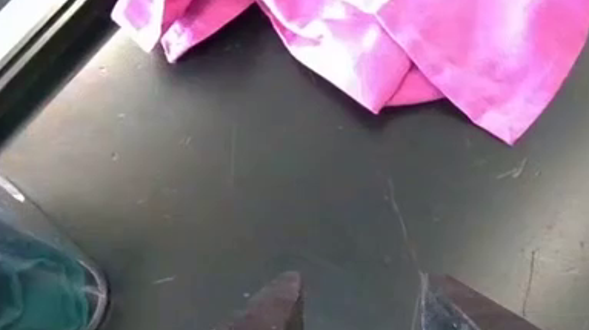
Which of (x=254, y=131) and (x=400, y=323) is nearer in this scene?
(x=400, y=323)

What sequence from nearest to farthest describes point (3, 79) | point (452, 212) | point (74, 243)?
point (452, 212)
point (74, 243)
point (3, 79)

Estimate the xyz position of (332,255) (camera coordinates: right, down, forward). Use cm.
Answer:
(2.2, 5.1, 27.7)

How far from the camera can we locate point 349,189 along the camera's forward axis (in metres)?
0.29

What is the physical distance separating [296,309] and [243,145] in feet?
0.78

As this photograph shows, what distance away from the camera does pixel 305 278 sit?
0.904ft

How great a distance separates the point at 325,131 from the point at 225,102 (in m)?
0.07

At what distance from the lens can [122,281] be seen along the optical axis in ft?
0.98

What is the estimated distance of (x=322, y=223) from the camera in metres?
0.29

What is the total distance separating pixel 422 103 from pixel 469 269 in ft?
0.34

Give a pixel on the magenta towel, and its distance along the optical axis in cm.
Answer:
[365,6], 29.0 cm

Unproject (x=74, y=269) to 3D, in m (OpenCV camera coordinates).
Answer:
(-0.127, 0.061, 0.292)

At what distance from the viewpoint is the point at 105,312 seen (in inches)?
11.52

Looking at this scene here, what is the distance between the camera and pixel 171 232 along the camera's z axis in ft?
1.00

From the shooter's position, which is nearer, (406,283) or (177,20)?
(406,283)

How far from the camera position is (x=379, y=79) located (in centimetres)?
28.8

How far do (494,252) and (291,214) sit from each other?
0.379 feet

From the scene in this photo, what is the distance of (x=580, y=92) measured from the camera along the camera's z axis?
0.924ft
